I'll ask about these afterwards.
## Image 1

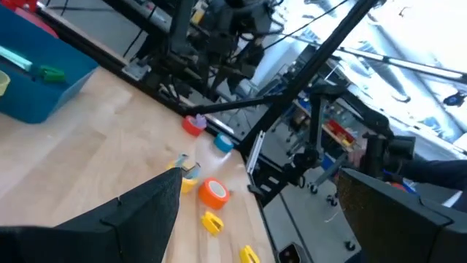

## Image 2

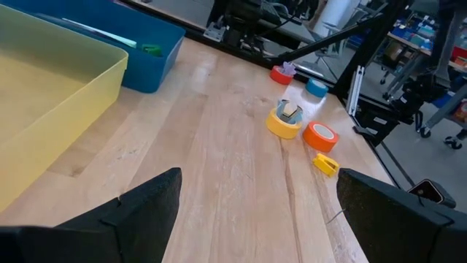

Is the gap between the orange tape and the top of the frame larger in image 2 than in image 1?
no
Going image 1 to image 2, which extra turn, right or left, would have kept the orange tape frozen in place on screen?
right
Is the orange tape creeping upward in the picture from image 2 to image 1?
no
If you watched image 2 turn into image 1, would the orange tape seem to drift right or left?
left
